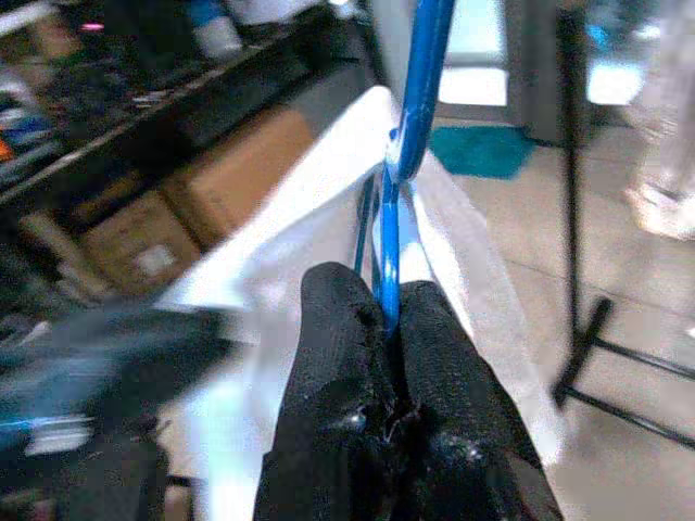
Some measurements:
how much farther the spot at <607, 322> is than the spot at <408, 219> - 84.8 centimetres.
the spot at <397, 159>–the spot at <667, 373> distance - 100.7 centimetres.
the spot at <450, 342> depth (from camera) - 6.9 centimetres.
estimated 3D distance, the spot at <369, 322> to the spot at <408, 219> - 4.1 centimetres.
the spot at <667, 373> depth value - 85.0 centimetres.
